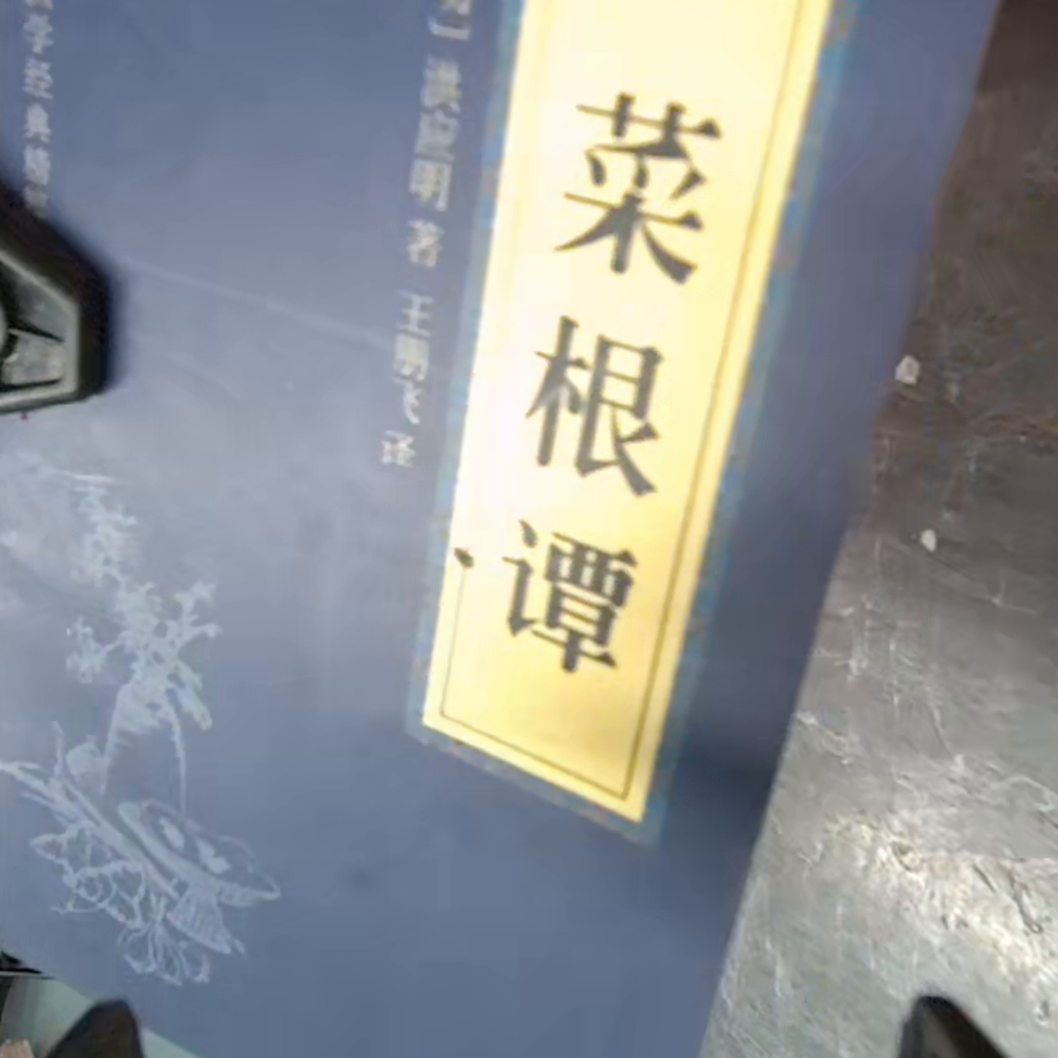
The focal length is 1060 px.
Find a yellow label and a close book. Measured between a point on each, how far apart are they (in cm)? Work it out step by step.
Yellow label: pixel (671, 10), depth ~ 10.1 cm
Close book: pixel (473, 16), depth ~ 11.1 cm
Gap in the image plane ~ 1.9 cm
Depth gap = 11.1 - 10.1 = 1.0 cm
Total distance = sqrt(gap in the image plane**2 + depth gap**2) = sqrt(1.9**2 + 1.0**2) = 2.1 cm
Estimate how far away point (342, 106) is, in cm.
12.0
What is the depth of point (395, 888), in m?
0.146
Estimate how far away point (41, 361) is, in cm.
14.4
